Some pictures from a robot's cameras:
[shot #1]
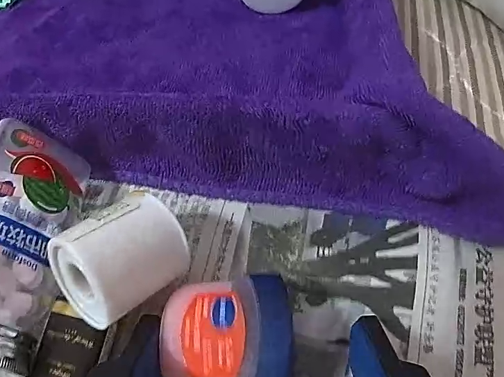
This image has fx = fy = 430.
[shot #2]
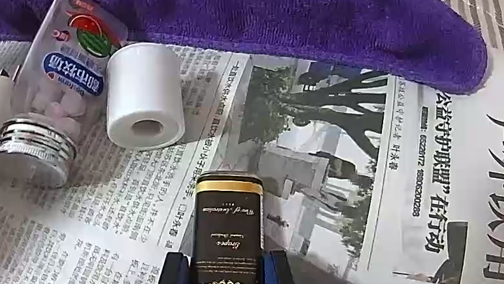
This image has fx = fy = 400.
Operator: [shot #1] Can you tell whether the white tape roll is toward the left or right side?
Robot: Left.
